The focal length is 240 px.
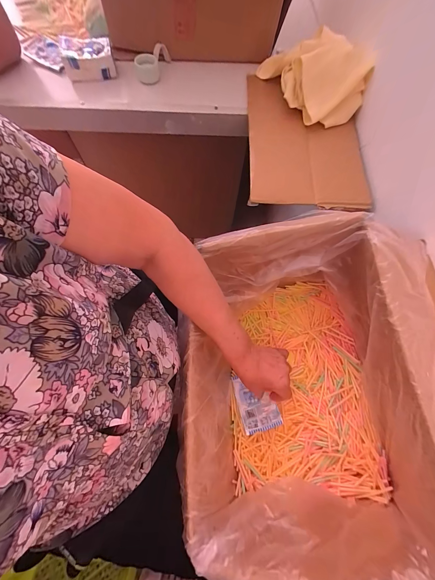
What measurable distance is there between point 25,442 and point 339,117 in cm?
68.5

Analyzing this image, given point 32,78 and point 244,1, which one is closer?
point 244,1

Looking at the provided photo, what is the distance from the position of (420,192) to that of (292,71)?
66.3cm

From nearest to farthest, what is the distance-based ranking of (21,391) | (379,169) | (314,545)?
(21,391) < (314,545) < (379,169)

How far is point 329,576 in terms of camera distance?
231mm

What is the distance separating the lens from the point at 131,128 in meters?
0.546

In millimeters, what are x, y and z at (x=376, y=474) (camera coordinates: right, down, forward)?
(254, 296, 384)

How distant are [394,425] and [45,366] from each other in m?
0.408

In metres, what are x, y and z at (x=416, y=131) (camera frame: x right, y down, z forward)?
(0.543, -0.432, 0.653)

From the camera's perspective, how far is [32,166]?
0.165 m

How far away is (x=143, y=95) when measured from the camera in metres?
0.526

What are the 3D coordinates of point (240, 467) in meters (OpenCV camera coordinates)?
(0.041, 0.314, 0.424)

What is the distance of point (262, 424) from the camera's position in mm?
436

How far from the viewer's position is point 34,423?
166mm

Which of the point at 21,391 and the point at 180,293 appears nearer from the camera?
the point at 21,391

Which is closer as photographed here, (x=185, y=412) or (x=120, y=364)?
(x=120, y=364)

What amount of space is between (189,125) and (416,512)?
0.750m

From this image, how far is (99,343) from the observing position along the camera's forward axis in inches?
8.18

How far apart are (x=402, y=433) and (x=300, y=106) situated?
23.23 inches

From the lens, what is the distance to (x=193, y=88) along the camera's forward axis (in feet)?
1.669

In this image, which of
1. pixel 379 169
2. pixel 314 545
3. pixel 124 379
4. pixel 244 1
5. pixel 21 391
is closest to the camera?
pixel 21 391

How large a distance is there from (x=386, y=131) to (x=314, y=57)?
354mm

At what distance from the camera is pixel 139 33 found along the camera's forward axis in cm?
64.8
